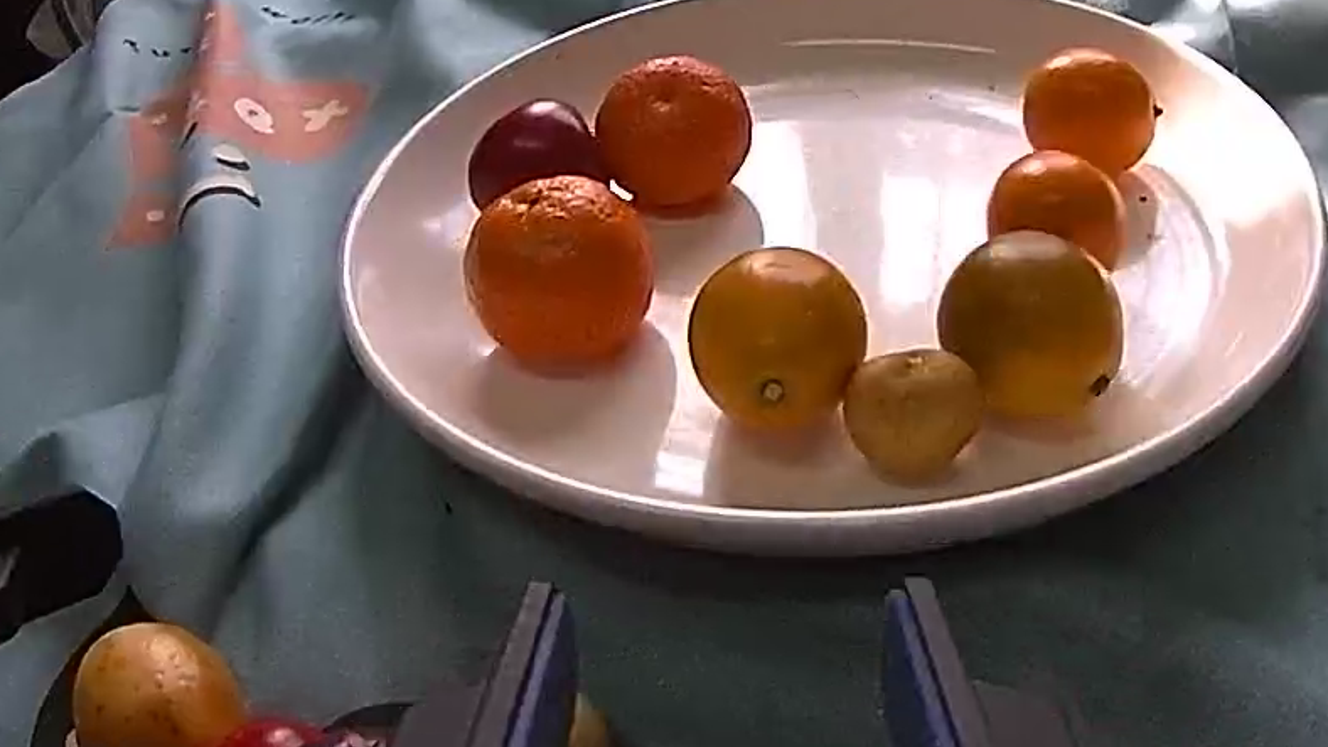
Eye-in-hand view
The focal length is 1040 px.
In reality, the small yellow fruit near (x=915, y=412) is 27 mm wide.
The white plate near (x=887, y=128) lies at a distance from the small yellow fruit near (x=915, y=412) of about 149 mm.
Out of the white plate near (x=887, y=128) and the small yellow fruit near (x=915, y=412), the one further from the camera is the white plate.
